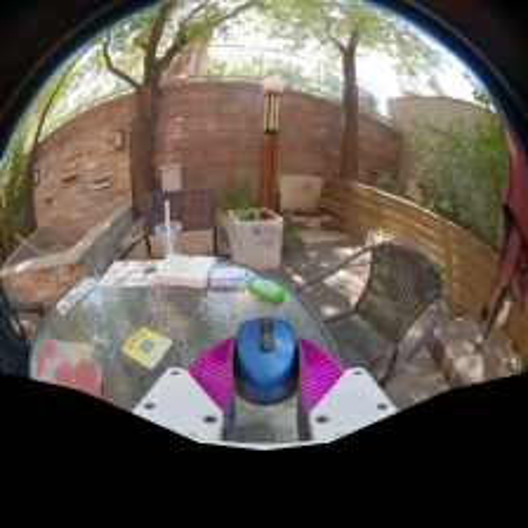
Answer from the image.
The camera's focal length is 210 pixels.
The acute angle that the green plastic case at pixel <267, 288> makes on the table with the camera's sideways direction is 16 deg.
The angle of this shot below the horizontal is 30 deg.
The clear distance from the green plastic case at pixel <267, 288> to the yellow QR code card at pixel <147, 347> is 9.2 inches.
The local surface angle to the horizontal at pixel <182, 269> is 2 deg.
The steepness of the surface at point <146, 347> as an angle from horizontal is 0 deg.
